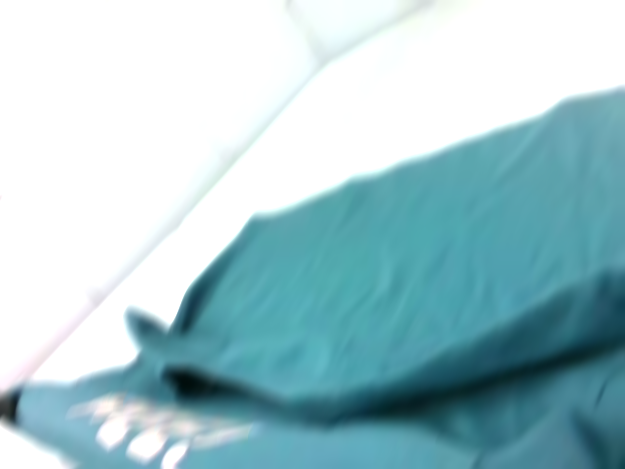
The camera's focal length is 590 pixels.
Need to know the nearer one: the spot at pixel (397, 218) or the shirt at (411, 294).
The shirt at (411, 294).
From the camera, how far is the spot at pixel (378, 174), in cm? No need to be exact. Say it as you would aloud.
Sixty-three centimetres.
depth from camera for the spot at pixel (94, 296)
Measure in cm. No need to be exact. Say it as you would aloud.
One hundred two centimetres.
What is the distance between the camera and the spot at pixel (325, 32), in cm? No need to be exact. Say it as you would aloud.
One hundred thirty-seven centimetres.
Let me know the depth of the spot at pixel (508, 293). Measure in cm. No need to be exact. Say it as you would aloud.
Thirty-five centimetres.
